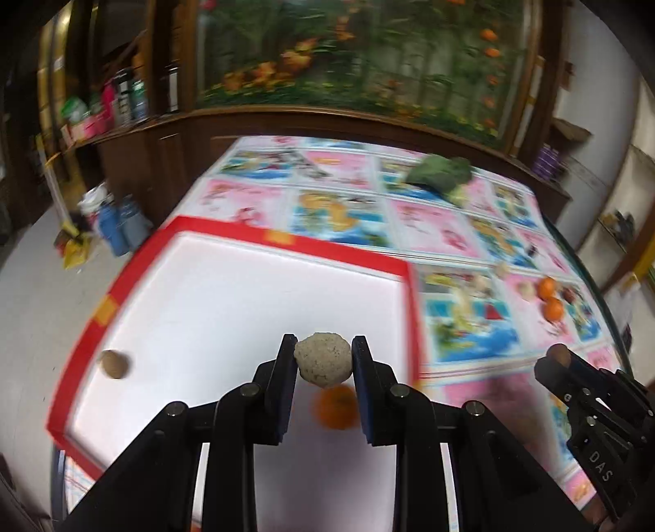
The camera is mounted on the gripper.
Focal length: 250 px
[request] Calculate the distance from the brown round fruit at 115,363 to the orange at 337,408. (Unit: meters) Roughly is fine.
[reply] Looks like 0.16 meters.
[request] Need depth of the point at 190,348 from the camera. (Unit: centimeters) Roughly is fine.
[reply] It's about 17 centimeters away.
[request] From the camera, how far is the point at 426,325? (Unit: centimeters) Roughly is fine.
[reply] Depth: 22 centimeters.
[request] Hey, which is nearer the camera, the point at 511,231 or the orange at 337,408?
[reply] It looks like the orange at 337,408 is nearer.
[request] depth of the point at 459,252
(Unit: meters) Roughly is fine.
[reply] Estimated at 0.30 meters.
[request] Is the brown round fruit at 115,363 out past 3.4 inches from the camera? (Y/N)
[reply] Y
